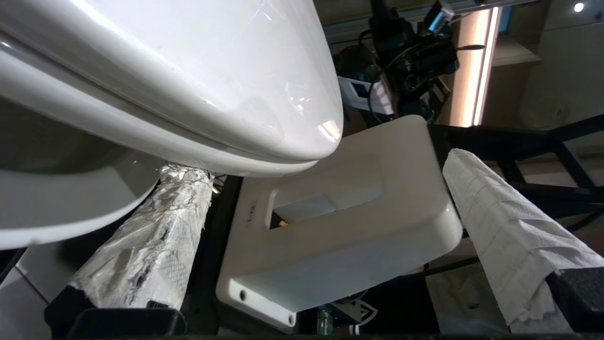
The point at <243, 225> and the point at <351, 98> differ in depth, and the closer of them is the point at <243, 225>.
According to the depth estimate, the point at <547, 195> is 10.7 inches from the camera.
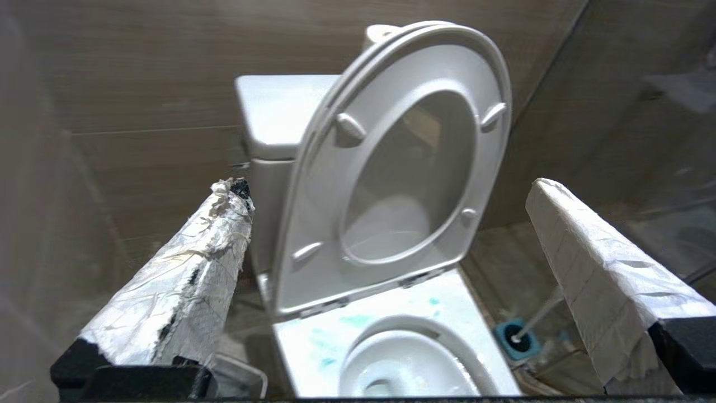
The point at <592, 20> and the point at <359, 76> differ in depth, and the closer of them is the point at <359, 76>.
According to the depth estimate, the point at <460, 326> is 27.6 inches from the camera.
